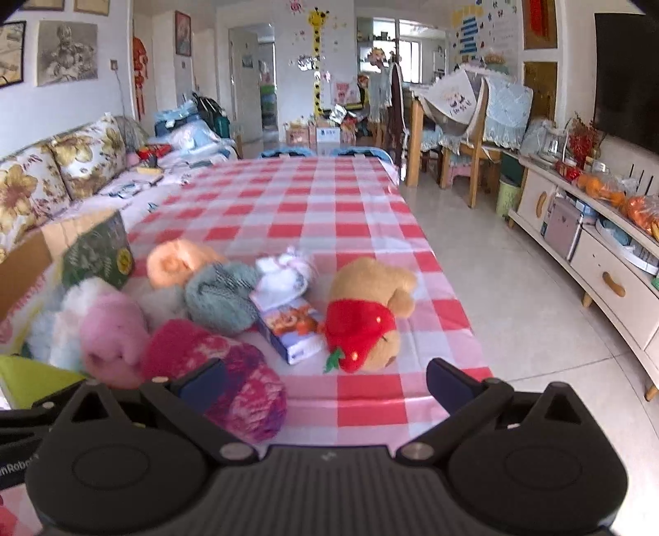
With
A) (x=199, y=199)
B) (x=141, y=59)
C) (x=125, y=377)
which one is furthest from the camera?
(x=141, y=59)

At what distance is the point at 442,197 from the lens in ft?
6.08

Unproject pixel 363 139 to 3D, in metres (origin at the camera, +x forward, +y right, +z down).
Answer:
(3.642, 0.458, -1.944)

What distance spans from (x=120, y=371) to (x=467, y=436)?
219 millimetres

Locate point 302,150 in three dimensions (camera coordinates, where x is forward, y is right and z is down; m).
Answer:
(0.983, -0.089, -0.476)

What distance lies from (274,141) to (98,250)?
13.330ft

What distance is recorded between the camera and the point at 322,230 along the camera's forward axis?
45.9cm

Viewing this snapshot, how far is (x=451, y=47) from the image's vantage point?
2.25 m

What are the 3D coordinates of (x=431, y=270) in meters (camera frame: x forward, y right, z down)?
(0.367, 0.128, -0.024)

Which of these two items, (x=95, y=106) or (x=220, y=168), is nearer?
(x=220, y=168)

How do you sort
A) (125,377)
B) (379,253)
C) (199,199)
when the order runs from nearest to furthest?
(125,377) → (379,253) → (199,199)

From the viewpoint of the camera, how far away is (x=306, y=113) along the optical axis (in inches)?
137.20

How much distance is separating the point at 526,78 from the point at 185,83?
290.0 centimetres

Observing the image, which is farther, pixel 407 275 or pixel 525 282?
pixel 525 282

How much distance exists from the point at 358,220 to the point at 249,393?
374 millimetres

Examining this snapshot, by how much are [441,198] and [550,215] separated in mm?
825

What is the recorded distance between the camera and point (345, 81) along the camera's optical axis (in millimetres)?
3243

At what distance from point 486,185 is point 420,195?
622 mm

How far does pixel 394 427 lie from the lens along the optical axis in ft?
0.64

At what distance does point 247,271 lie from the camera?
0.931 feet

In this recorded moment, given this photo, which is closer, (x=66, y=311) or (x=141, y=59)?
(x=66, y=311)

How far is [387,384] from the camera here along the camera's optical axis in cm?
23.0

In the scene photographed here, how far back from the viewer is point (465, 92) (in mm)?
1325
